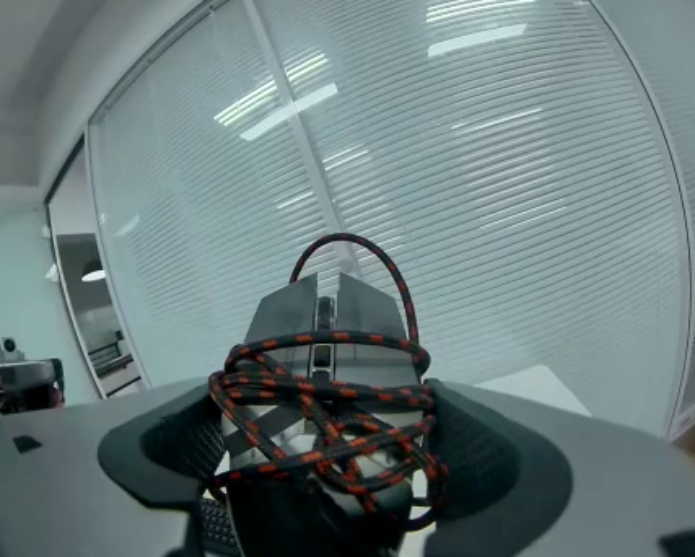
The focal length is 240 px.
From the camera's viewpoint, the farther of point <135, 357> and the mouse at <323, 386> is point <135, 357>.
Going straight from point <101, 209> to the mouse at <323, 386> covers 152 centimeters.
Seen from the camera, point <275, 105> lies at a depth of 64 centimeters.
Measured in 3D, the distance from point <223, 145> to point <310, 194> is 37 centimeters.
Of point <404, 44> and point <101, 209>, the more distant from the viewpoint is point <101, 209>.
